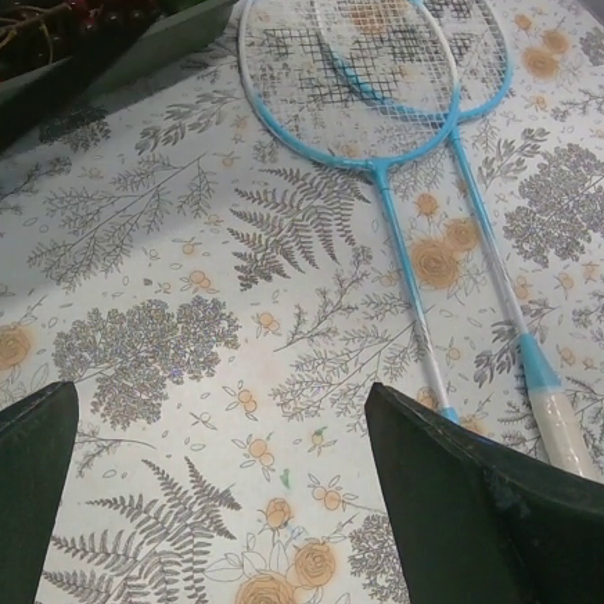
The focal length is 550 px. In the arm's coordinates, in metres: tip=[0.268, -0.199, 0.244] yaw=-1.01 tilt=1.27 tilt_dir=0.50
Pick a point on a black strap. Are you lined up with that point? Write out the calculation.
Black strap: at (49, 93)
Where the gripper would land if lowered vertically: (165, 486)
Error right in the image ≈ -0.102 m
Error up in the image ≈ 0.270 m
Image right, in the arm's axes = (cos(yaw), sin(yaw)) = (cos(-1.01), sin(-1.01)) = (0.532, -0.847)
Image up, in the arm's axes = (-sin(yaw), cos(yaw)) = (0.847, 0.532)
Move = error right × image right + error up × image up = -0.102 × (0.532, -0.847) + 0.270 × (0.847, 0.532) = (0.174, 0.230) m
Goal = tip + move = (0.268, -0.199) + (0.174, 0.230) = (0.442, 0.031) m
Length of the move = √(0.174² + 0.230²) = 0.288 m
Lined up (within 0.02 m)? 0.288 ≥ 0.02, so no
